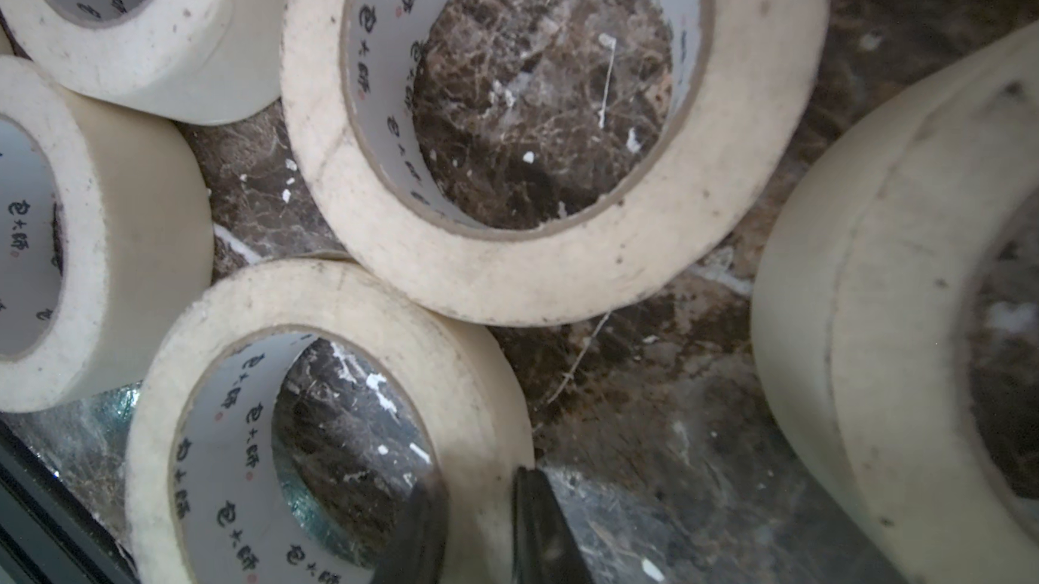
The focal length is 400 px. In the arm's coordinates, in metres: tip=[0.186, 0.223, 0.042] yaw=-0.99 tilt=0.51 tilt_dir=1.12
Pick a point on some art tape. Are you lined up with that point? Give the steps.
Art tape: pixel (61, 216)
Where the gripper would land: (483, 494)
Offset right in the image ≈ -0.141 m
Offset up in the image ≈ 0.064 m
Image right, in the arm's axes = (cos(yaw), sin(yaw)) = (cos(-0.99), sin(-0.99)) = (0.549, -0.836)
Image up, in the arm's axes = (-sin(yaw), cos(yaw)) = (0.836, 0.549)
Move = offset right * image right + offset up * image up = -0.141 * (0.549, -0.836) + 0.064 * (0.836, 0.549) = (-0.024, 0.153) m
Goal = tip + move = (0.186, 0.223) + (-0.024, 0.153) = (0.162, 0.376) m
Length of the move = sqrt((-0.024)^2 + 0.153^2) = 0.155 m
Lined up (within 0.02 m)? 0.155 >= 0.02, so no
